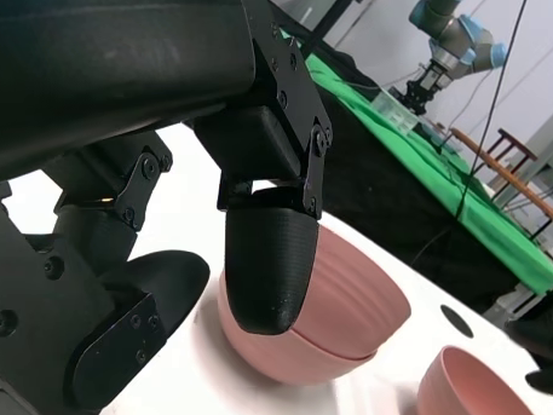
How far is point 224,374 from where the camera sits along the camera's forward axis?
293mm

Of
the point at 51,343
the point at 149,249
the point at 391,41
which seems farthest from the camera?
the point at 391,41

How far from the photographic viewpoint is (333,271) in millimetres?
299

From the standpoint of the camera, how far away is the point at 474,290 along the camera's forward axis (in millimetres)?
1150

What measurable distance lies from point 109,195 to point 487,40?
1.646m

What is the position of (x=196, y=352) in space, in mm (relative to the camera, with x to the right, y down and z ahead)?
(-49, 89, 293)

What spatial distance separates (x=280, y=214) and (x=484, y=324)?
73.7cm

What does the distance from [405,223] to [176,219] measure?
29.66 inches

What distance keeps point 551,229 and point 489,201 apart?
457 mm

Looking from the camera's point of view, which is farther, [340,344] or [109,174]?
[340,344]

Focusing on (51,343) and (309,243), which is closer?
(51,343)

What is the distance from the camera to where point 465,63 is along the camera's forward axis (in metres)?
1.474

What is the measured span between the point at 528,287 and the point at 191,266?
1203 mm

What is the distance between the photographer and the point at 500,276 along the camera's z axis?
1.139 metres

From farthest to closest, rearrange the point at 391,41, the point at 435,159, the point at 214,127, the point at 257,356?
the point at 391,41 > the point at 435,159 > the point at 257,356 > the point at 214,127

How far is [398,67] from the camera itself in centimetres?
210.5

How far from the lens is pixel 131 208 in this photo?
0.134m

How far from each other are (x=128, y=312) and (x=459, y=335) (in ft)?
2.024

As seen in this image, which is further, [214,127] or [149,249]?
[149,249]

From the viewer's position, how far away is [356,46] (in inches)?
82.21

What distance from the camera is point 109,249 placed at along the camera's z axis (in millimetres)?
125

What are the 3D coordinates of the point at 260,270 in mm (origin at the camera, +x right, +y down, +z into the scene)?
(-4, 17, 128)

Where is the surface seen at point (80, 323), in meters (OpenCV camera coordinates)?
(-0.039, 0.023, 0.093)
